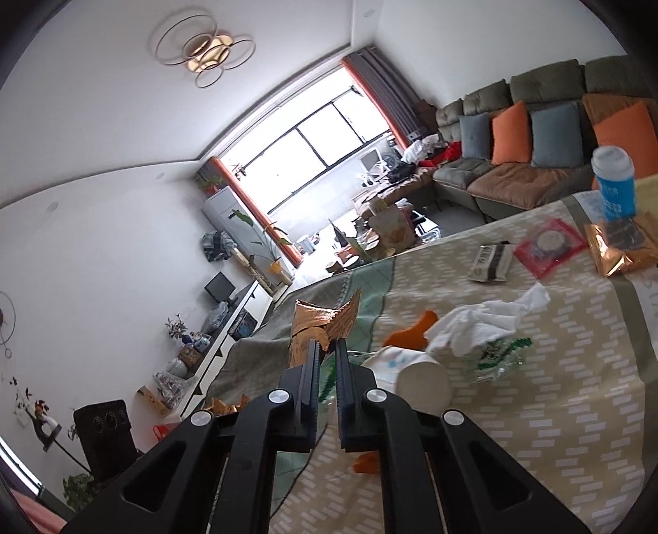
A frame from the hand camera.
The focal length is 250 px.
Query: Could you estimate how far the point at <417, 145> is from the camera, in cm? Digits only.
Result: 245.9
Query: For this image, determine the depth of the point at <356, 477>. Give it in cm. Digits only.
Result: 15.1
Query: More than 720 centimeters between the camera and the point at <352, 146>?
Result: no
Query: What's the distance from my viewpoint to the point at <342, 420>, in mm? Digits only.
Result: 70
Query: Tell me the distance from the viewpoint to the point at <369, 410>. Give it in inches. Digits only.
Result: 2.9
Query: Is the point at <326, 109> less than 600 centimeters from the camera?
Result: yes
